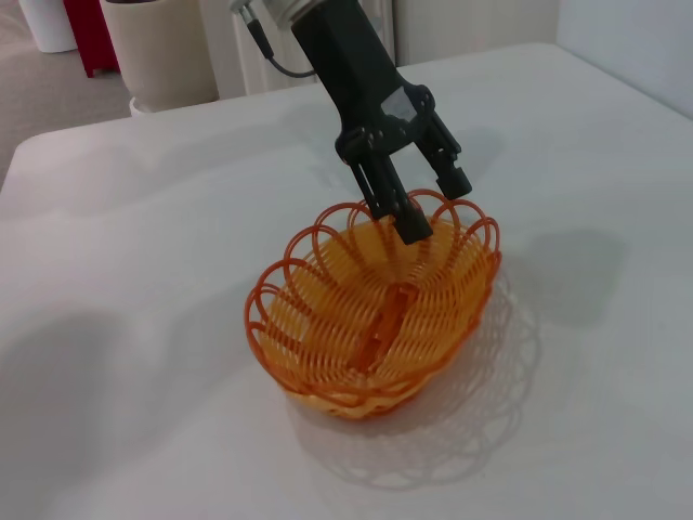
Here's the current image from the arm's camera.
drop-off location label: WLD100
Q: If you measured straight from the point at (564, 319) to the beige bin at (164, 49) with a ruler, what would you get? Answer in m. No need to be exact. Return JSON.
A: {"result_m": 1.49}
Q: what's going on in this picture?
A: a black robot gripper is reaching over the rim of an empty orange woven basket on a white table, with some containers in the background.
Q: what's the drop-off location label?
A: the drop-off location label is WLD100.
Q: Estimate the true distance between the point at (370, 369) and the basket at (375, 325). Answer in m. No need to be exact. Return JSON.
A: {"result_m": 0.03}
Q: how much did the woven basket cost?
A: i can't tell what it cost from a photo.
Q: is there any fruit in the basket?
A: no, it's empty.
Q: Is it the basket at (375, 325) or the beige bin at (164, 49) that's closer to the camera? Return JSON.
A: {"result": "basket"}
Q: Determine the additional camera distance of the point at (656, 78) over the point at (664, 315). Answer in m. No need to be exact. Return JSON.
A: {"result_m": 0.23}
